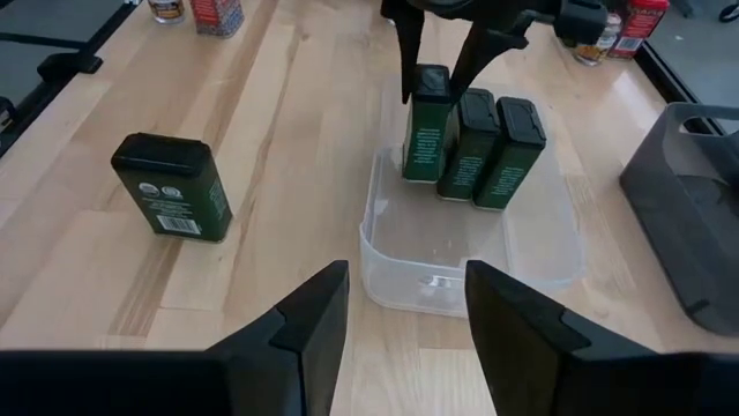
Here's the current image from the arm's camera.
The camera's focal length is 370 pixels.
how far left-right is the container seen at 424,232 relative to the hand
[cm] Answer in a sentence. To line the gripper up with the container seen at 424,232, it needs to move 3.5 cm to the right.
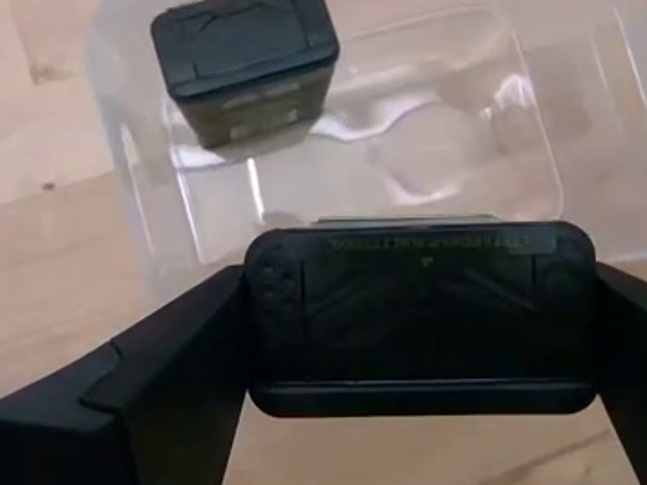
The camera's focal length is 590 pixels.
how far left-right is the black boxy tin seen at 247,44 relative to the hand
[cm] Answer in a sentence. To line the gripper up with the black boxy tin seen at 247,44, it needs to move 4.4 cm to the left.
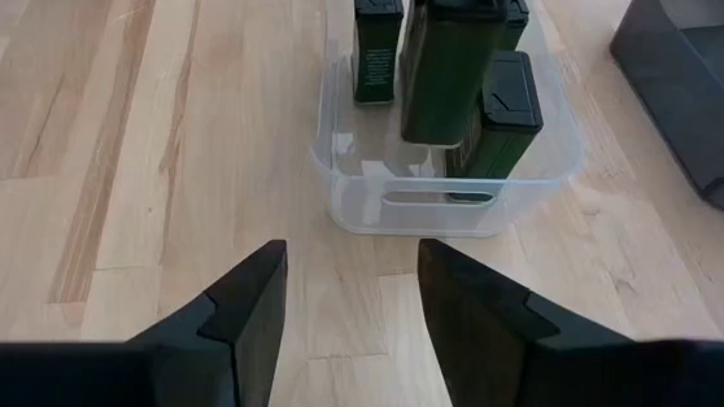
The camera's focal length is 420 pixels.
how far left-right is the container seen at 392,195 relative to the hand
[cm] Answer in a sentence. To line the gripper up with the container seen at 392,195, it needs to move 3.6 cm to the right.
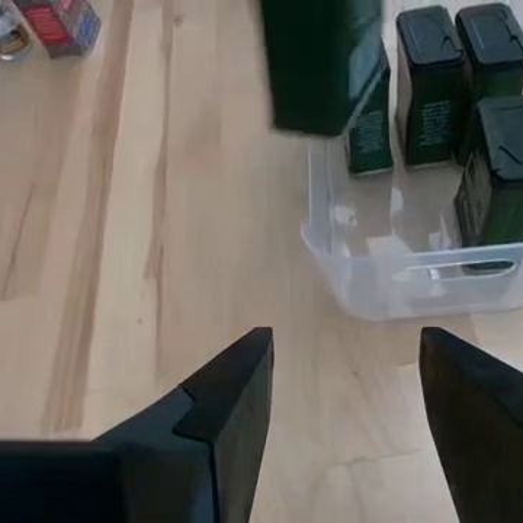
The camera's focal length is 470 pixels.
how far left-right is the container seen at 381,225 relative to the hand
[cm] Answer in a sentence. To line the gripper up with the container seen at 381,225, it needs to move 4.2 cm to the right.
